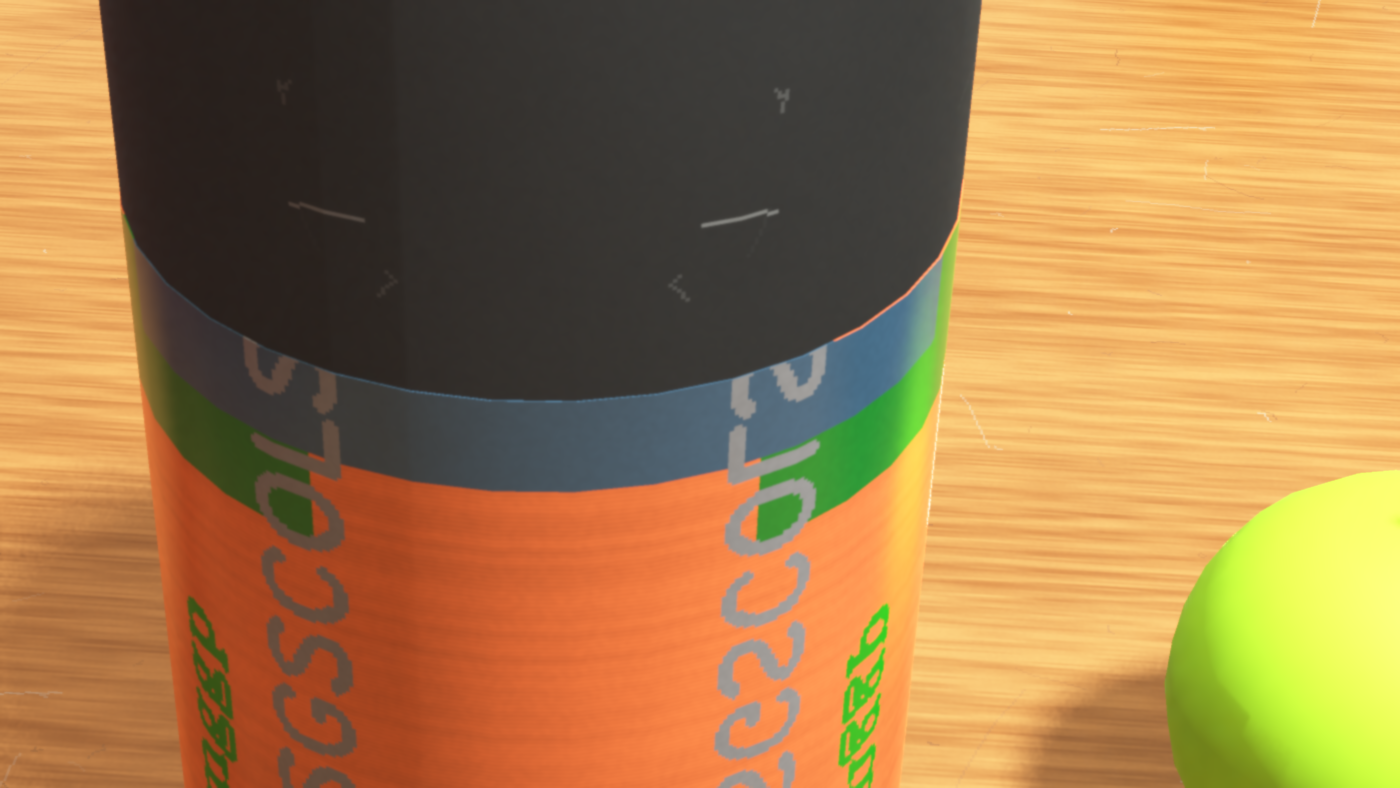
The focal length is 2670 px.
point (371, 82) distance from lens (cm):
20
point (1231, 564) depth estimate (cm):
36
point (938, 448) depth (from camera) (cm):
46
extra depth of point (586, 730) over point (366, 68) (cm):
4
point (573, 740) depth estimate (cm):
23
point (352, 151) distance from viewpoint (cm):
20
